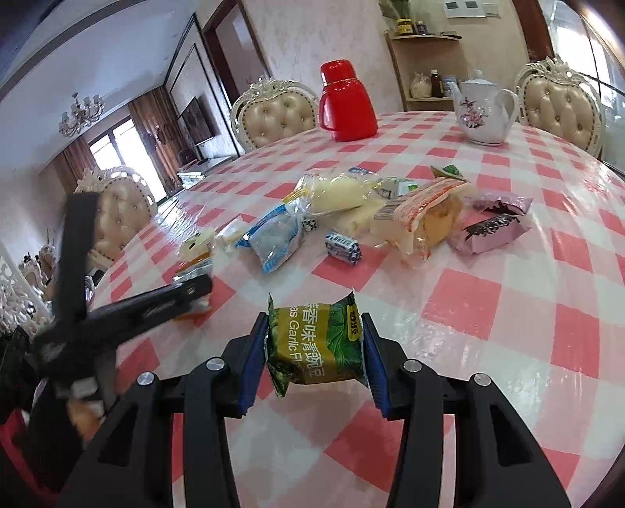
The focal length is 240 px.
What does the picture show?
A black gripper is at a round table with a red and white checked cloth, with wrapped snacks, a red jug and a white floral teapot on it.
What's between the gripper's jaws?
A small green snack packet
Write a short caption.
A robot gripper reaches for a green snack packet on a checked tablecloth.
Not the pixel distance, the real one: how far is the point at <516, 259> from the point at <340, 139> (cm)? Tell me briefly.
Roughly 56.0 centimetres in a straight line.
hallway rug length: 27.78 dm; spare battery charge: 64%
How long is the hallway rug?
27.78 dm
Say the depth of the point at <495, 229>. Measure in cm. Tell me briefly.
Maybe 17.2 centimetres.
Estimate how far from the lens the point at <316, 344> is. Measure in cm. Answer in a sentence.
I'd say 10.4 centimetres.
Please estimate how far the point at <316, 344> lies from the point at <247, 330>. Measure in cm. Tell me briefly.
approx 11.3 centimetres
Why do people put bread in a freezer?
Freezing bread keeps it from going stale or mouldy for much longer.
